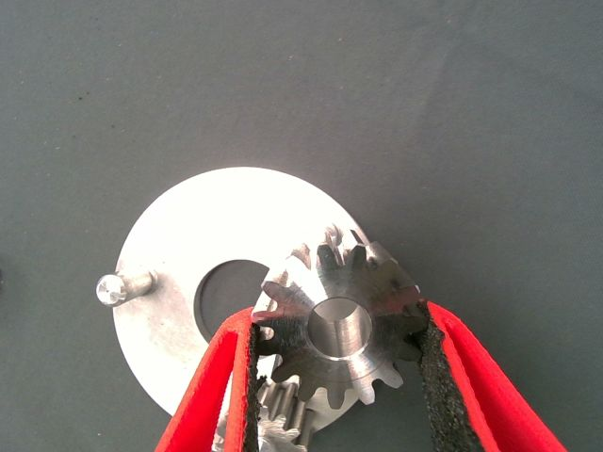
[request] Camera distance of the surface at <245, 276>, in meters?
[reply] ~0.176 m
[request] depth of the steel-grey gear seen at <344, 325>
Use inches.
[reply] ~3.5 in
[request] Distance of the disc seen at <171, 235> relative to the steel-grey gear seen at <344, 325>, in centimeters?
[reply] ~11.7 cm
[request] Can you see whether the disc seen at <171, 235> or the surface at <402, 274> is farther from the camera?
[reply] the disc seen at <171, 235>
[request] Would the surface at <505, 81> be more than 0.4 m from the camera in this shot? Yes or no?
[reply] no
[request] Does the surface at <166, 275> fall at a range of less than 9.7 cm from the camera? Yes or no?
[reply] no
